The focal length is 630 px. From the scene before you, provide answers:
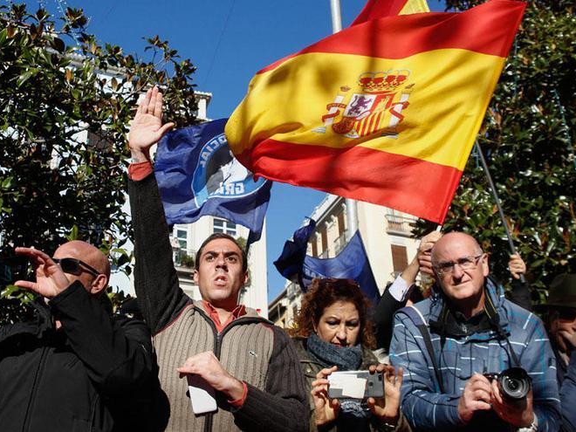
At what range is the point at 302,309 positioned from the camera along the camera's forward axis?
160 inches

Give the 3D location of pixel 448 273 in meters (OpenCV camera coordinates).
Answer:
(0.83, 0.30, 3.29)

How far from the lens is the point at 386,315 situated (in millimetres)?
4239

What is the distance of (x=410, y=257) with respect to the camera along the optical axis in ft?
110

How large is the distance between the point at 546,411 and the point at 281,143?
2.64 meters

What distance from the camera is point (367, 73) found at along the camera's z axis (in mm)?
4677

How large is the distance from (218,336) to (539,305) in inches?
162

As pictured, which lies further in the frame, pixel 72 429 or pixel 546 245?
pixel 546 245

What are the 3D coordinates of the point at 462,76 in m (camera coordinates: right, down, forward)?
(1.19, -0.96, 4.33)

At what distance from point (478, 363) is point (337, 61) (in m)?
2.61

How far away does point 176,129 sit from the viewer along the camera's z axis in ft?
22.8

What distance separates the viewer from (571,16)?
26.7ft

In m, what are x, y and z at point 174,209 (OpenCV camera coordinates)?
(-1.09, -0.07, 6.11)

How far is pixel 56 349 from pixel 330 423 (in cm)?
131

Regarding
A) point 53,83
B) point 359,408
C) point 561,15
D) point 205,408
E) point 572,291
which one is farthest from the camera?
point 561,15

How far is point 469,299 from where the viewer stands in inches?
127

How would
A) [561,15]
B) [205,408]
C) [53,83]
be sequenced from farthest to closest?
[561,15] → [53,83] → [205,408]

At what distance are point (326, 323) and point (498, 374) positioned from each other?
1417mm

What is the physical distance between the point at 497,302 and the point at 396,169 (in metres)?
1.33

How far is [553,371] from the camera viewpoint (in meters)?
3.01

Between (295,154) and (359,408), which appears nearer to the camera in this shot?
(359,408)

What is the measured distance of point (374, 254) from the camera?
32.5m

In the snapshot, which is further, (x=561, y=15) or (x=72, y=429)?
(x=561, y=15)
